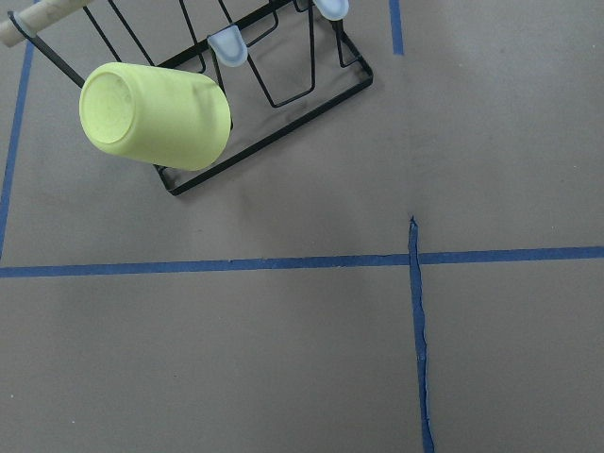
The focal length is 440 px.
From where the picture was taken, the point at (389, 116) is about 16.6 inches away.
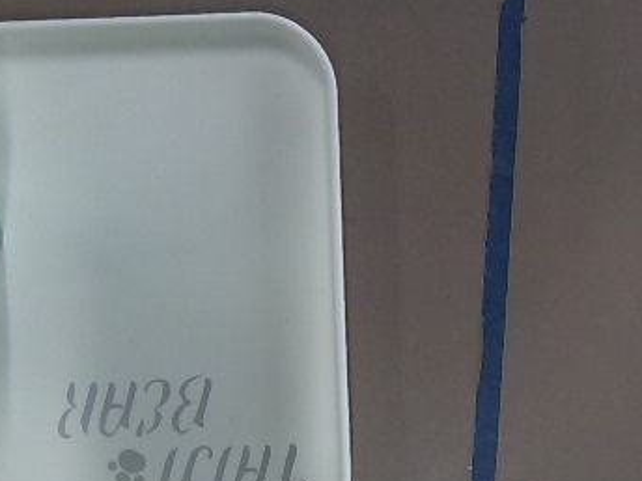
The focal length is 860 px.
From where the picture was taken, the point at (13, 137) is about 14.9 inches away.
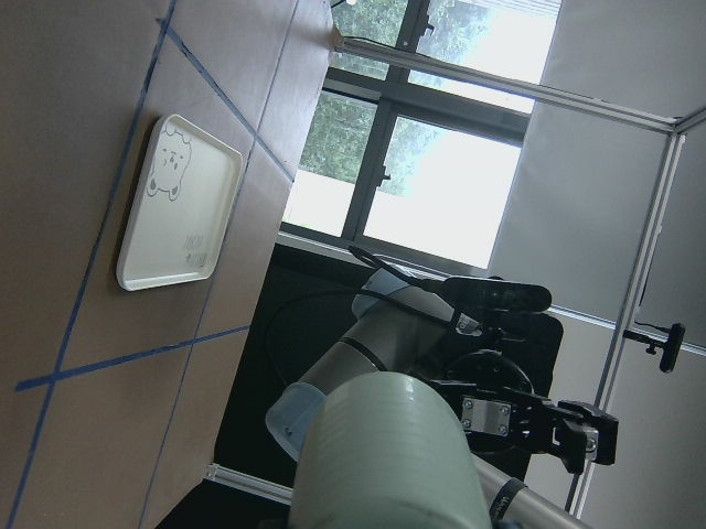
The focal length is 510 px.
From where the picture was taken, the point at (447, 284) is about 18.6 inches away.
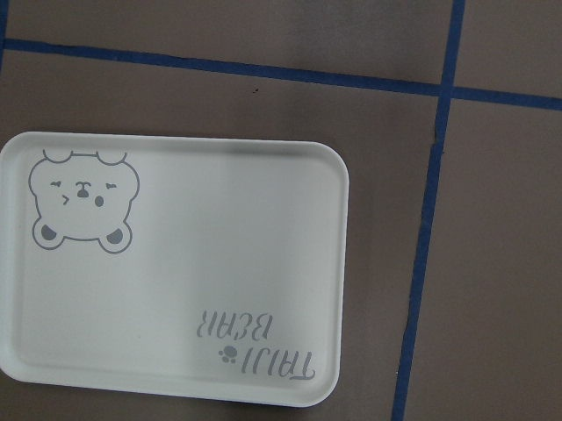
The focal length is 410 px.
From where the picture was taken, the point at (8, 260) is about 14.4 inches away.
